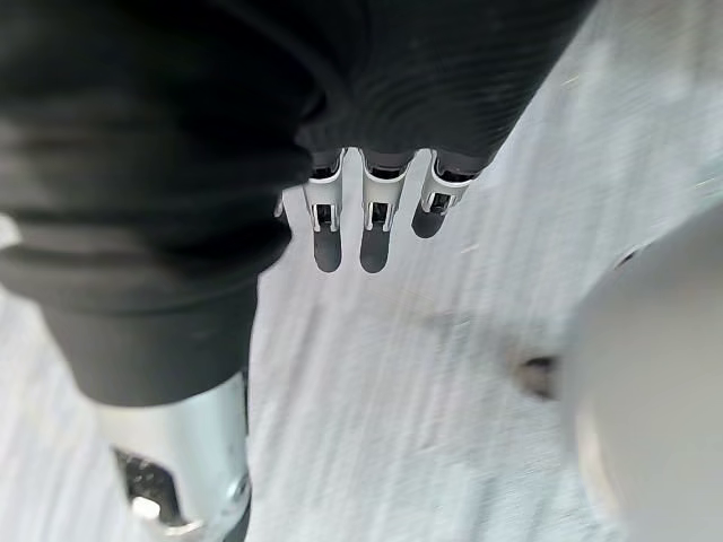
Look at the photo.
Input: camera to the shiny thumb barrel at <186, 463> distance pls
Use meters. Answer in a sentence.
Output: The z-distance from the camera to the shiny thumb barrel at <186, 463> is 0.054 metres.
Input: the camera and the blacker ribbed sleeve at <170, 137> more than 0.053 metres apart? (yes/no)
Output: no
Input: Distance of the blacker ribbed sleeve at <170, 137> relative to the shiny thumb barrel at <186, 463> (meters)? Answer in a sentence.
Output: The segment joining the shiny thumb barrel at <186, 463> and the blacker ribbed sleeve at <170, 137> has a length of 0.048 metres.
